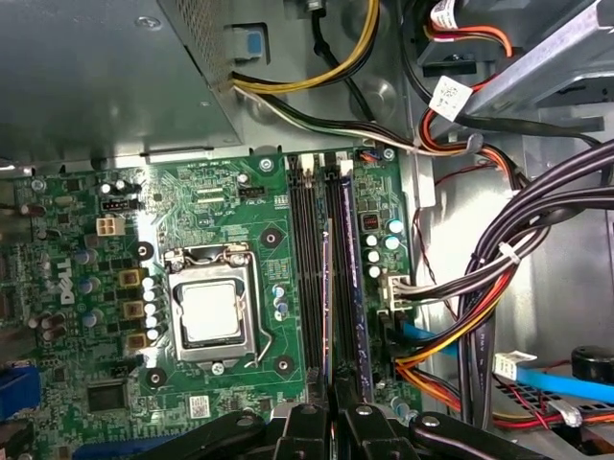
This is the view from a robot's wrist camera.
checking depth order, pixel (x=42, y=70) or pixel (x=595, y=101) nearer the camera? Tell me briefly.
That would be pixel (x=42, y=70).
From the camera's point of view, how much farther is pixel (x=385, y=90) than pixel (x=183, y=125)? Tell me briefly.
Around 0.05m, I think.
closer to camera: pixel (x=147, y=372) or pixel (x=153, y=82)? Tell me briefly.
Pixel (x=153, y=82), it seems.
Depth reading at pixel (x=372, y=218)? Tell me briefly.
The camera is 0.22m from pixel (x=372, y=218).
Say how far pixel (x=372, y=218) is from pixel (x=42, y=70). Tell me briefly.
Roughly 0.16m.
